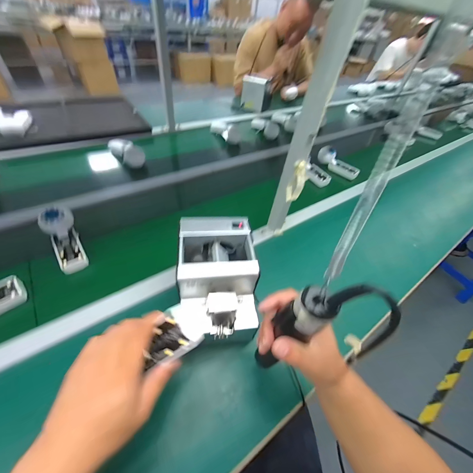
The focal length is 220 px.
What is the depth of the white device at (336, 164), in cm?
85.3
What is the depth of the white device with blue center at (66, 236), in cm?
48.6
